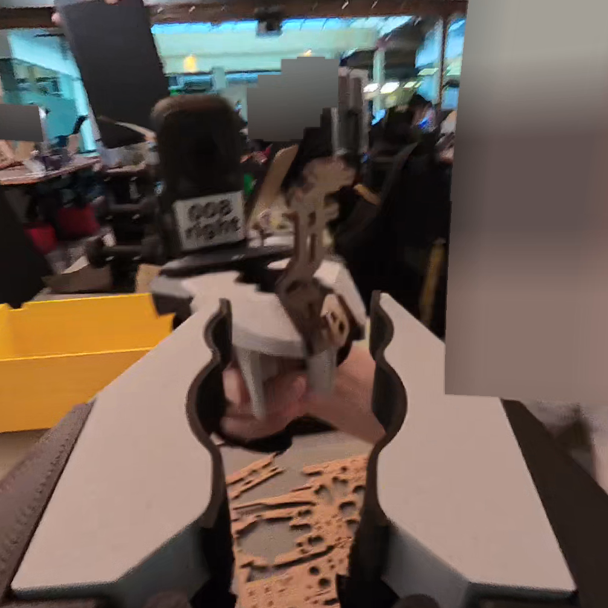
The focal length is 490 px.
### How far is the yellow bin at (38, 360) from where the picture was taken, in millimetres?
The yellow bin at (38, 360) appears at a camera distance of 540 millimetres.

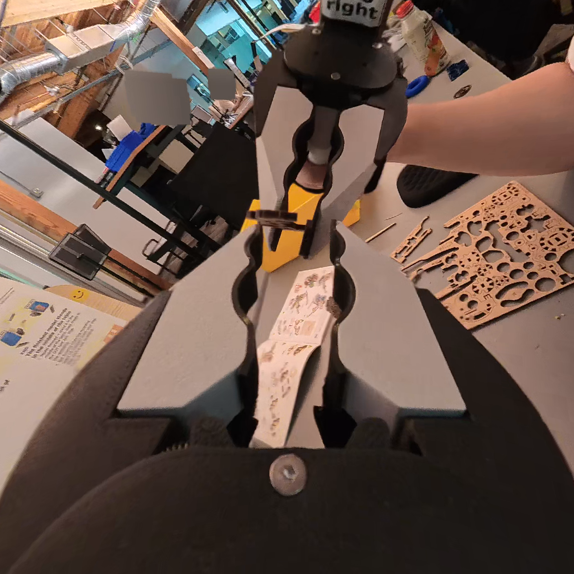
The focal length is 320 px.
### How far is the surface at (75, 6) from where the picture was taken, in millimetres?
The surface at (75, 6) appears at a camera distance of 3874 millimetres.

